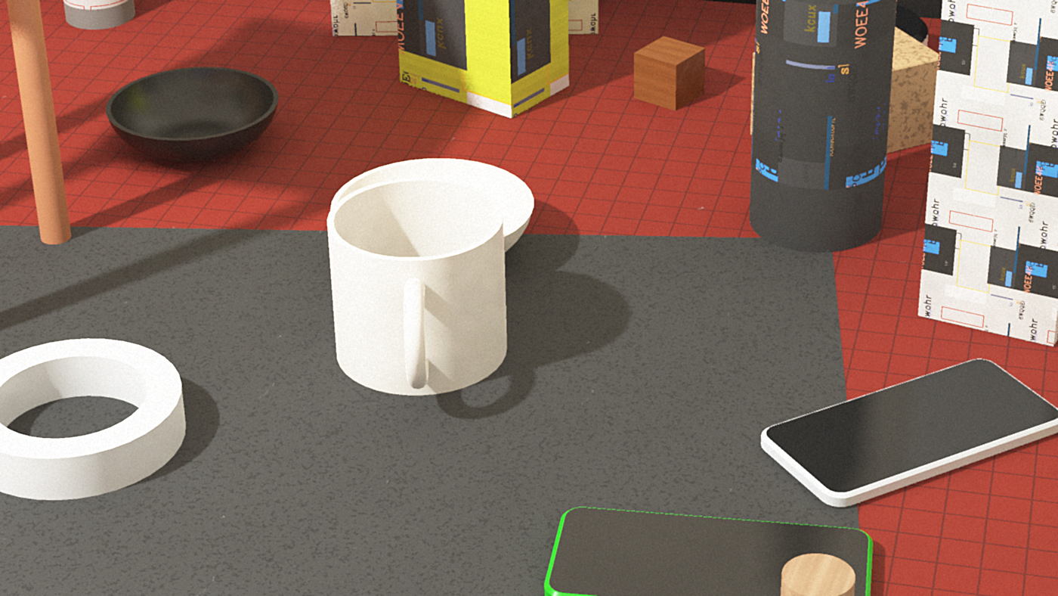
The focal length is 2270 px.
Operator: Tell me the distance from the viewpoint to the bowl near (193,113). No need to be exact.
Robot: Close to 1438 mm.
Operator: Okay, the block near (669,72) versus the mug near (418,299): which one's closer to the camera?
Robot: The mug is the nearer one.
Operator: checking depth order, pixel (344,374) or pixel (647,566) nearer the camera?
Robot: Closer: pixel (647,566)
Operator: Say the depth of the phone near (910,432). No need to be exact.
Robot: 1105 mm.
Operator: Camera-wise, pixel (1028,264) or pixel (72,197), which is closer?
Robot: That would be pixel (1028,264).
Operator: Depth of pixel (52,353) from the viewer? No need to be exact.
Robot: Around 1153 mm.
